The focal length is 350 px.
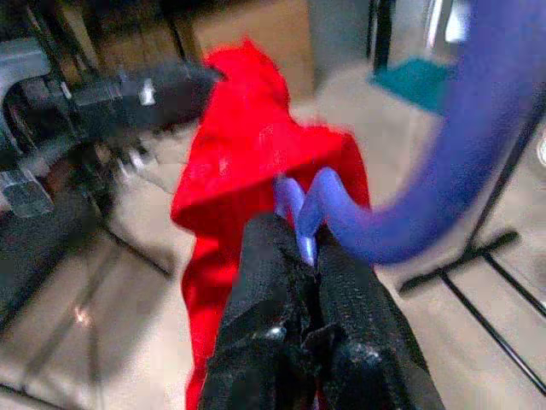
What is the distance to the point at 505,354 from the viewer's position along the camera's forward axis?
28.77 inches

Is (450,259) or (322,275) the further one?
(450,259)

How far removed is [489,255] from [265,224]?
3.168 ft

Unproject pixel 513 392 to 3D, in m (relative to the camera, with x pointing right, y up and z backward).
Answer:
(0.478, -0.378, -0.691)

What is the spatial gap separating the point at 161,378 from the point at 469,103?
919mm

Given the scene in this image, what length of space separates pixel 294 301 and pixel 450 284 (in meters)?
0.900

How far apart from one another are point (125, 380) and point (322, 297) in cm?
93.4

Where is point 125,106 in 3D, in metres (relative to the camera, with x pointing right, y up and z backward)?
(-0.079, 0.051, -0.183)

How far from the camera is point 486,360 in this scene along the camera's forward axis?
732mm

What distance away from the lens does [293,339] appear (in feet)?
0.189

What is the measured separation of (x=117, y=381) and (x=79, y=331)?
0.202 m

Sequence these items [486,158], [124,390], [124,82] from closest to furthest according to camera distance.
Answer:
[486,158] → [124,82] → [124,390]

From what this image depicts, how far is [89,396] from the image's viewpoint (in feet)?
2.710

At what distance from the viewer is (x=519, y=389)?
2.271 ft

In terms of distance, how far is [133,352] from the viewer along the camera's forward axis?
2.834ft

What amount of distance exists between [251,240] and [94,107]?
14.5 centimetres

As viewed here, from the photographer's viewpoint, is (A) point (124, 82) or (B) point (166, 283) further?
(B) point (166, 283)

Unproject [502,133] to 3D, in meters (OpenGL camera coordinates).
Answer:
(0.040, 0.012, -0.060)

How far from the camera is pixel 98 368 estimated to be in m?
0.861

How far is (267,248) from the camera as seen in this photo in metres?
0.073

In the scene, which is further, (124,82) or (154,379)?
(154,379)

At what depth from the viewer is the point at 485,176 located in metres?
0.061

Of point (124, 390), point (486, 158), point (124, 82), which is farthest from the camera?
point (124, 390)
